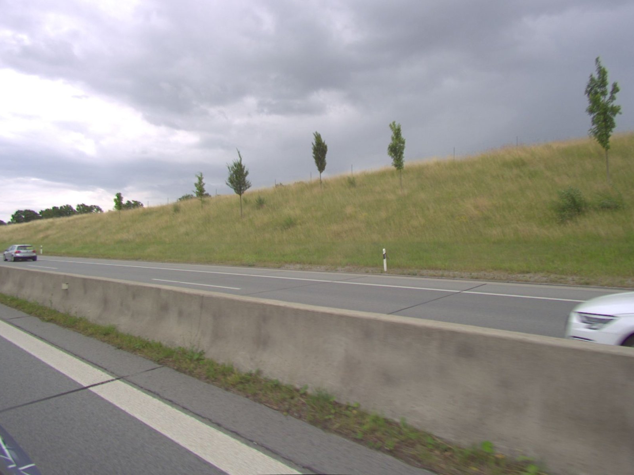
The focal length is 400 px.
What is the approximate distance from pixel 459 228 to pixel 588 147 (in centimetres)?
1210

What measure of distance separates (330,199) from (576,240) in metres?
21.8

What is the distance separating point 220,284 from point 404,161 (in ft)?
67.0

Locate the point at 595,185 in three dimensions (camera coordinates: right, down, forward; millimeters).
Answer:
(15295, -2764, 22112)

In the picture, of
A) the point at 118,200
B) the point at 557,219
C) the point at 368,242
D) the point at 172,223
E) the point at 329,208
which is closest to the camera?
the point at 557,219

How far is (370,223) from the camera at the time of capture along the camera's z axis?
88.7 feet

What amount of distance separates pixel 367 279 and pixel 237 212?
28.2 m

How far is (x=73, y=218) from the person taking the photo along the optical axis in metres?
72.0

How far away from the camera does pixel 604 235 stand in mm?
16973

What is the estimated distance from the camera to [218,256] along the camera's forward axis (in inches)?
1191

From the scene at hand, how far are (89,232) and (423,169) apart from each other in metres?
50.4

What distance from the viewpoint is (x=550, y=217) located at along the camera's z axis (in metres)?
20.0

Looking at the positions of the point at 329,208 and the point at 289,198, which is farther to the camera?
the point at 289,198

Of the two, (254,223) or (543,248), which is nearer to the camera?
(543,248)

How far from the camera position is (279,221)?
33584mm

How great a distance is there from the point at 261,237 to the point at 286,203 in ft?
29.4

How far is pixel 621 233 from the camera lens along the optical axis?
16.7 m

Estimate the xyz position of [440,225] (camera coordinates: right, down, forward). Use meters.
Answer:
(7.28, -0.71, 23.48)

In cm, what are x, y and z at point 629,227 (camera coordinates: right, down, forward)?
(1334, -42, 1721)

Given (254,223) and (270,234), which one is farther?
(254,223)

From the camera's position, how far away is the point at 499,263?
17.4 m

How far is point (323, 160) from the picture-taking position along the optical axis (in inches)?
1552

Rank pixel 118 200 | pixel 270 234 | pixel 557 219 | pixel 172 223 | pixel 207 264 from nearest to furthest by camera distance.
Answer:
pixel 557 219, pixel 207 264, pixel 270 234, pixel 172 223, pixel 118 200
